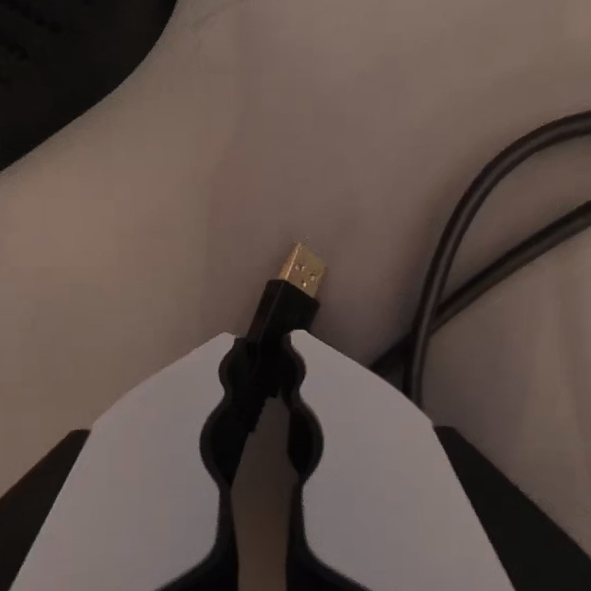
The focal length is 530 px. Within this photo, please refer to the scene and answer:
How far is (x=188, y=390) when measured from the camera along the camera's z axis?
10.3cm

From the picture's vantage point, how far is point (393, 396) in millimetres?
103

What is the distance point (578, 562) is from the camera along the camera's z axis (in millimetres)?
69

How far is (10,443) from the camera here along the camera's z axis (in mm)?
226

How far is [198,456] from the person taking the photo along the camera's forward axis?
8.6 centimetres

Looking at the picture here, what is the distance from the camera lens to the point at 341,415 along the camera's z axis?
98 millimetres

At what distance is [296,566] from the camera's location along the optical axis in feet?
0.22

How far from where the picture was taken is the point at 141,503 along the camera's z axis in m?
0.07

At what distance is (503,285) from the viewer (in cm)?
13.3
